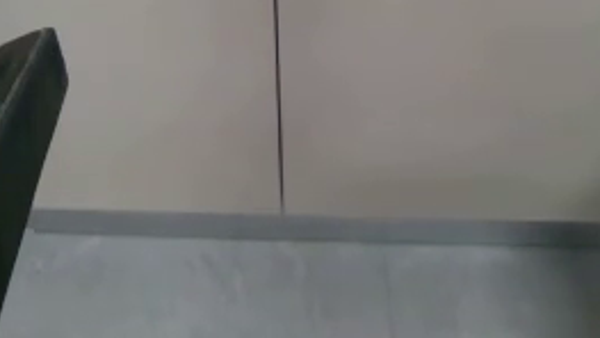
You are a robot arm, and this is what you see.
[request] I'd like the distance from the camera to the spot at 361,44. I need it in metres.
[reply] Maybe 0.640 m.
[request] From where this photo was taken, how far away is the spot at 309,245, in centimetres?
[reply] Around 90.2 cm.
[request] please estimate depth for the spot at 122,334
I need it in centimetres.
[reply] I'd estimate 82.9 cm.
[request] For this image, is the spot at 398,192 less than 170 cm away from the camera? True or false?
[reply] True.
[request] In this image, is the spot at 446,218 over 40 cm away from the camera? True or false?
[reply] True.
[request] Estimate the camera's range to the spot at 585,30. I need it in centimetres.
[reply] About 62.2 cm.
